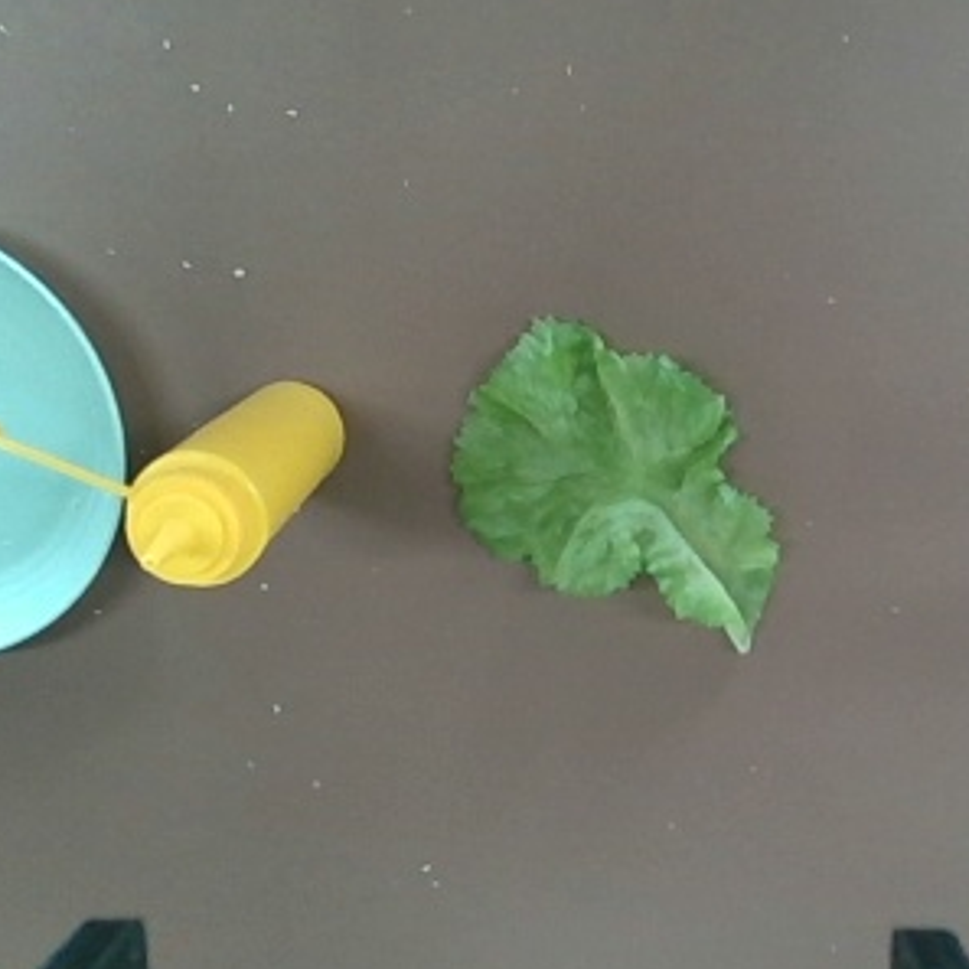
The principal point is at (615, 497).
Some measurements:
What translation vector, in centimetres, points from the camera to the yellow bottle? Axes: x right, y down, z forward.
-13.2, 0.1, 41.2
Relative to the camera, what is the 3D location of the leaf? Give three values in centimetres along the axes x right, y down, z forward.
-1.1, -2.3, 55.3
